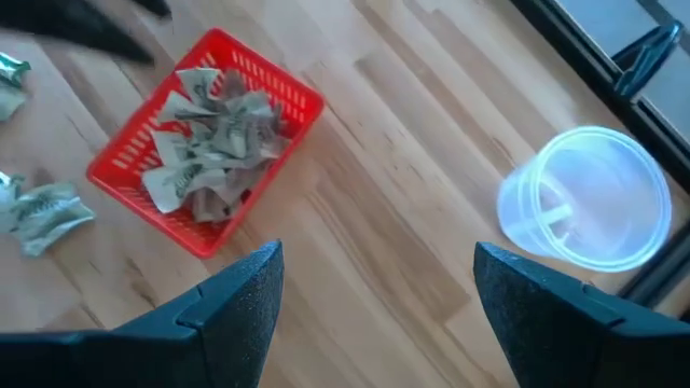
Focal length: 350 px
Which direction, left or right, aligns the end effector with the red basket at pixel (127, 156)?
Looks like left.
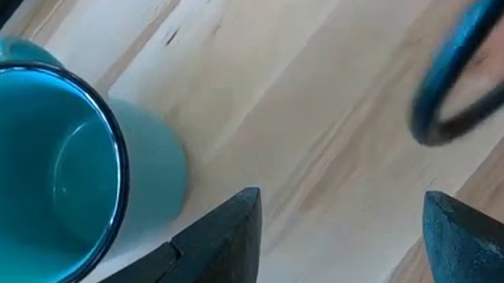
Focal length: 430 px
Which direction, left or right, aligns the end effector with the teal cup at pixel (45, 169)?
Looks like left.
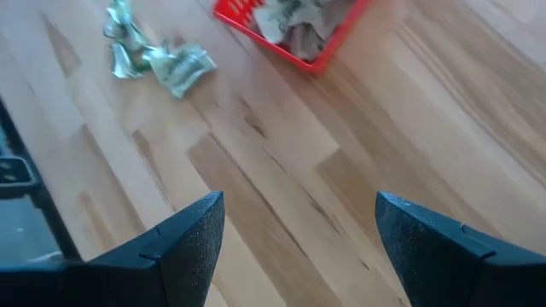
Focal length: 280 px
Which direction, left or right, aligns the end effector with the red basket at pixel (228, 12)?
Looks like left.
